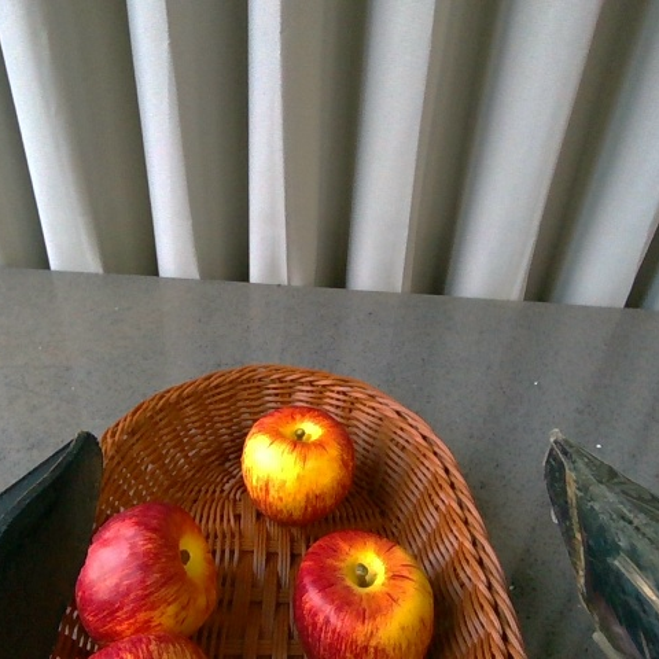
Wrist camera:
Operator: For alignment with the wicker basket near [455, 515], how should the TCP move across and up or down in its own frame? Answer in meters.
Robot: 0.096 m right; 0.168 m down
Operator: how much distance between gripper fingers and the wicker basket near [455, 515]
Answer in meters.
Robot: Around 0.237 m
